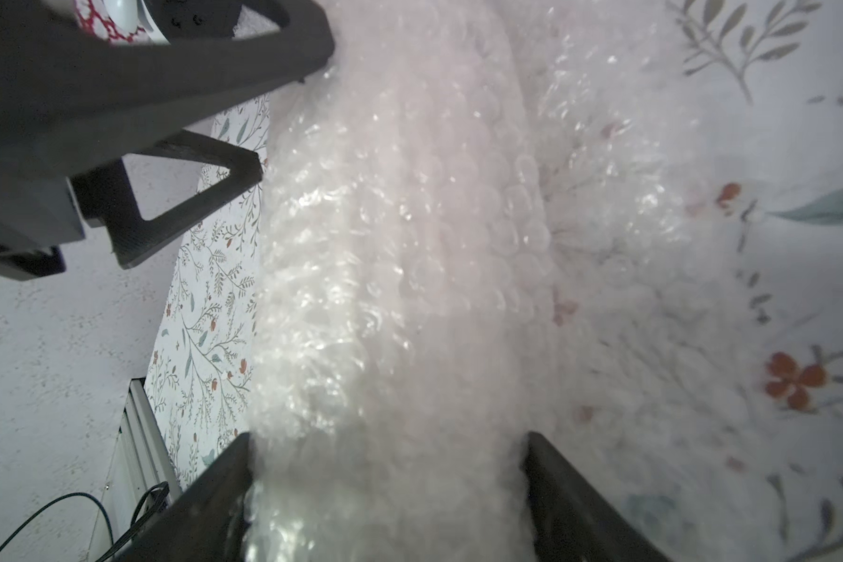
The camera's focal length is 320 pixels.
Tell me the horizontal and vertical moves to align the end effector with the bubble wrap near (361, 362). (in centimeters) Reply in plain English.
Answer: In its own frame, the gripper should go toward the bubble wrap near (361, 362) by 0.7 cm to the left and 3.7 cm up.
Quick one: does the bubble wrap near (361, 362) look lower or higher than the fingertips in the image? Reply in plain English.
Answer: In the image, the bubble wrap near (361, 362) appears higher than the fingertips.
